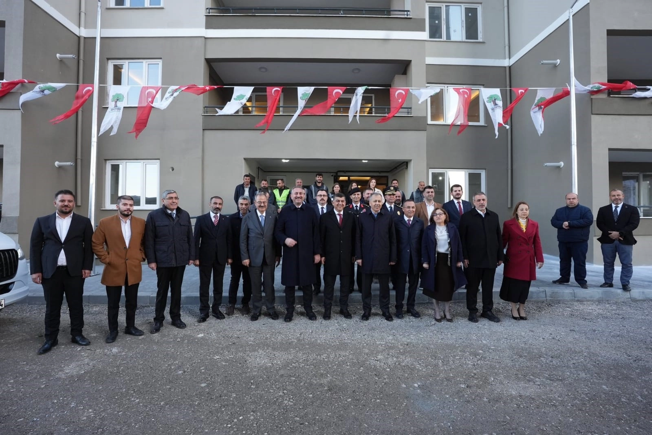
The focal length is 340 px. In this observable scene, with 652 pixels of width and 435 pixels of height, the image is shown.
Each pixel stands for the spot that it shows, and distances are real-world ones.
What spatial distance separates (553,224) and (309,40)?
9206 mm

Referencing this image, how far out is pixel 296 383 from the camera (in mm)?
3350

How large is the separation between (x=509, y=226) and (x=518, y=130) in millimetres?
8605

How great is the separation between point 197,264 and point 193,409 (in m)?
2.94

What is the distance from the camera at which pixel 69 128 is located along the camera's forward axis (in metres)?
10.8

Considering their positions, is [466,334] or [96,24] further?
[96,24]

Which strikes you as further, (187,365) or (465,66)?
(465,66)

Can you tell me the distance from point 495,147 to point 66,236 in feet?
42.9

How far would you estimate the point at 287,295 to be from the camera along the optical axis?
5402mm

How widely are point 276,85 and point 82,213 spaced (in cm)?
831

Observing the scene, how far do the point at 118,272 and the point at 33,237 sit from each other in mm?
1040

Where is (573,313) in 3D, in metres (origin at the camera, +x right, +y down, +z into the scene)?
(4.21, 1.64, 5.73)

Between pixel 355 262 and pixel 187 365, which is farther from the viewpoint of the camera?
pixel 355 262

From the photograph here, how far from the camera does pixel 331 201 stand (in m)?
6.72

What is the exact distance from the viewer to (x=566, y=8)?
412 inches

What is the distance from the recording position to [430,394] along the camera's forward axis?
3.16m

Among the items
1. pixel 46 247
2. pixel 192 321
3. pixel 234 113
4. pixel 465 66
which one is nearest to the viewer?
pixel 46 247

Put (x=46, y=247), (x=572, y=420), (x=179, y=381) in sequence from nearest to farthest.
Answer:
1. (x=572, y=420)
2. (x=179, y=381)
3. (x=46, y=247)

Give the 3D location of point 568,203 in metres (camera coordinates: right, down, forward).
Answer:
(5.22, -0.31, 7.25)

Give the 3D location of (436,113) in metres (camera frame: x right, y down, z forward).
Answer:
(4.15, -3.90, 12.63)

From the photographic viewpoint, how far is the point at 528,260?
539cm

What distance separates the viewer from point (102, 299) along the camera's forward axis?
6.41 meters

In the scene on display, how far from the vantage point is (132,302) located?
4781 millimetres
